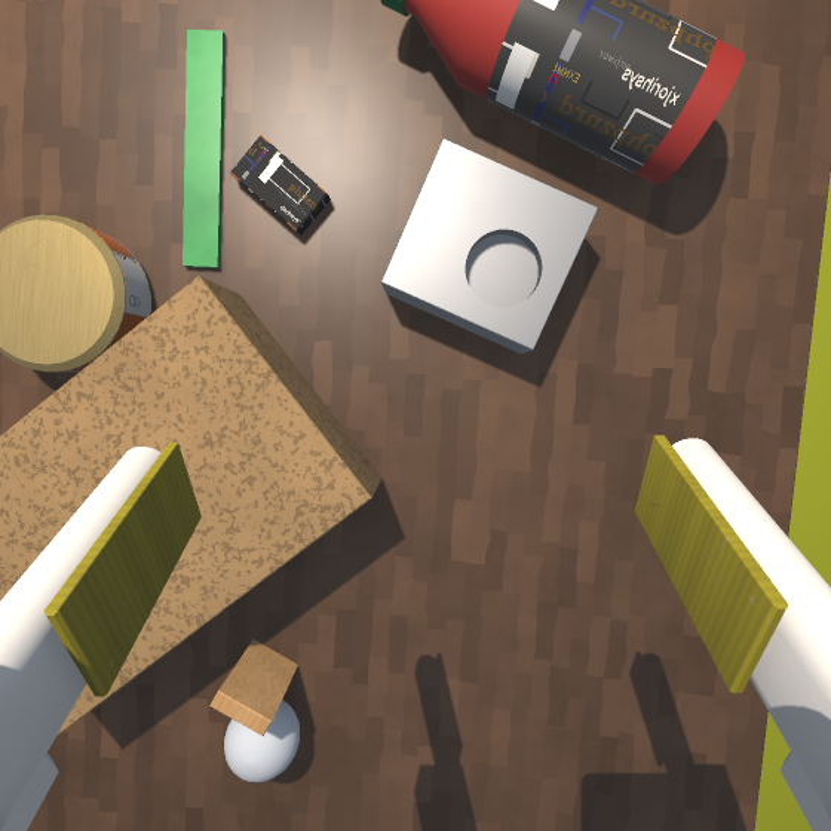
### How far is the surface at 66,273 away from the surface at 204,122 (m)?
0.12

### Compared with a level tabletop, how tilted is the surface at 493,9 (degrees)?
26

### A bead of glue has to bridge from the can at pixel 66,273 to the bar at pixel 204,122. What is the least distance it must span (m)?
0.02

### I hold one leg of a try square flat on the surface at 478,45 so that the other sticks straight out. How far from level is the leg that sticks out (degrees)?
37

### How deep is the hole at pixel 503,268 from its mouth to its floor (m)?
0.01

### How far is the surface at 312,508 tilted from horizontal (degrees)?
0

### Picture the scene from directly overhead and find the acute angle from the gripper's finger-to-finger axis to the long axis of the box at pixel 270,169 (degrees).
42

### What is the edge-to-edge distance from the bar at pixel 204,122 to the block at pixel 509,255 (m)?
0.10

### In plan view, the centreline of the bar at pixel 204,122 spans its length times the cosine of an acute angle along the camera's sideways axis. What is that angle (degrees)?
87

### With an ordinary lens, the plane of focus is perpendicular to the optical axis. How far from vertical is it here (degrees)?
86

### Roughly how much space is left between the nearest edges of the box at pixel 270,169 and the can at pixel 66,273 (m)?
0.08

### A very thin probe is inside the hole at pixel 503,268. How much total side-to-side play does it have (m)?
0.04

